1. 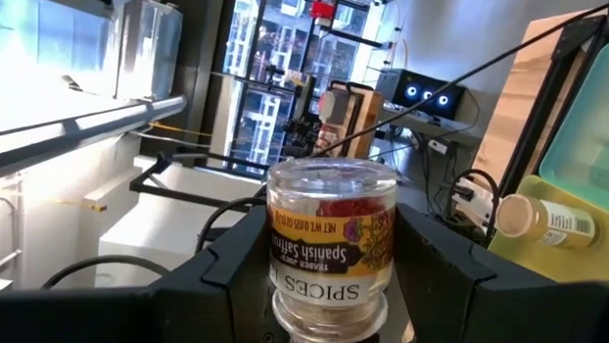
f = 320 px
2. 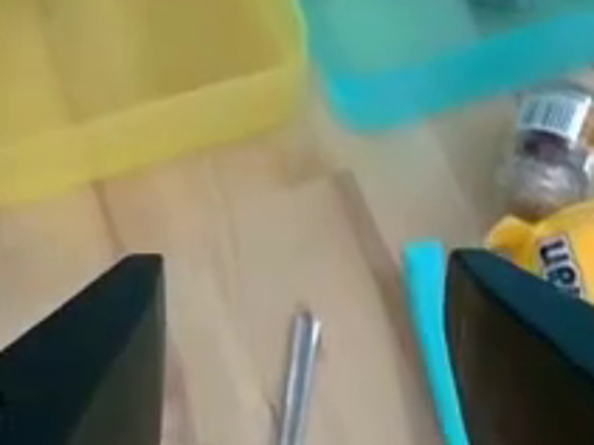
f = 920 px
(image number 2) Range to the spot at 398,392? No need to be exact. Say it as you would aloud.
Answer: four hundred eleven millimetres
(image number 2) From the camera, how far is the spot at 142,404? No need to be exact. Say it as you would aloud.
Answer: eighty-eight millimetres
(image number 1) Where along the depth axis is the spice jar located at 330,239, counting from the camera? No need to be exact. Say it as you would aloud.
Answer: eighty-five millimetres
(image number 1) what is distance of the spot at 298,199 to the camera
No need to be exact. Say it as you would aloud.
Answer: eighty-six millimetres
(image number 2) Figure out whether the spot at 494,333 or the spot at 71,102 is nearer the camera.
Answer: the spot at 494,333
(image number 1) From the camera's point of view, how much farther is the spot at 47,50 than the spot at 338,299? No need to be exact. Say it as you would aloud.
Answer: two thousand six hundred twenty-four millimetres
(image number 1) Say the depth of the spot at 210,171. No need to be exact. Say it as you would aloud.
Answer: three thousand seven hundred twenty-five millimetres
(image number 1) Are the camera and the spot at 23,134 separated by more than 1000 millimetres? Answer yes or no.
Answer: yes
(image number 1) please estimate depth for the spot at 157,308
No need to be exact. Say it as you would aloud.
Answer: thirty-six millimetres
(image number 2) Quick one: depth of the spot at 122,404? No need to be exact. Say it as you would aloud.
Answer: eighty millimetres
